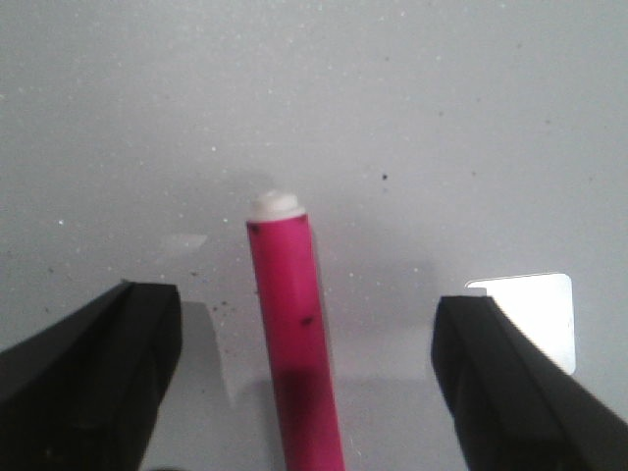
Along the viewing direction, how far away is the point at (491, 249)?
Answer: About 13.3 centimetres from the camera.
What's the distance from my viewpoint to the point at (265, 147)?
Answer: About 12.9 centimetres from the camera.
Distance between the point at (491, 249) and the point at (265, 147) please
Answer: Around 6.8 centimetres.
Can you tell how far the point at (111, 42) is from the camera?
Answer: 12.6 centimetres.
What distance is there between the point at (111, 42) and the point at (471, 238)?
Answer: Best guess: 10.9 centimetres.
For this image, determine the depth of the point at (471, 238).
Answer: Looks like 13.2 centimetres.
